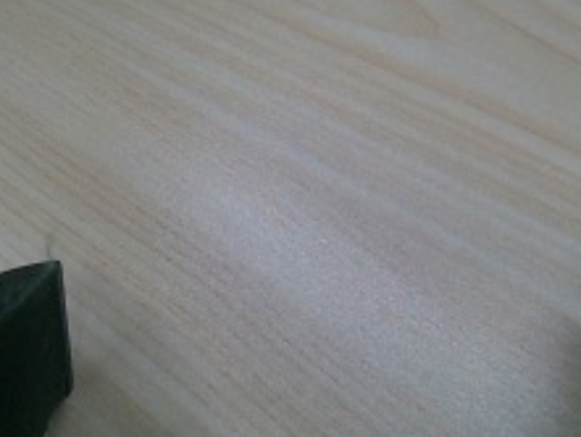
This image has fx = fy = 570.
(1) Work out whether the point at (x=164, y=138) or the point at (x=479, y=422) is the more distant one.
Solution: The point at (x=164, y=138) lies farther out.
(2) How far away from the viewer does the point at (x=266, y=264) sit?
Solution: It's 10.8 cm away.
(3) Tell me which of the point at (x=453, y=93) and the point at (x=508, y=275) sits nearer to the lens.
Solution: The closer one is the point at (x=508, y=275).
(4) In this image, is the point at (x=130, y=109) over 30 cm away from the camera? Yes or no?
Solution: no
